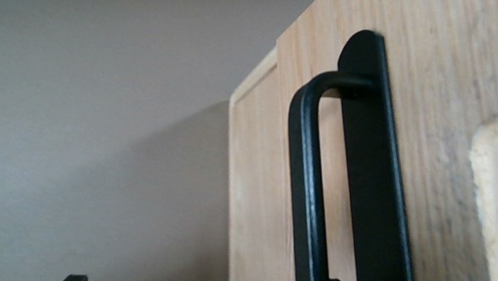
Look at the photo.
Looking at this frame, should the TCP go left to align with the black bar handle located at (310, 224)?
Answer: No.
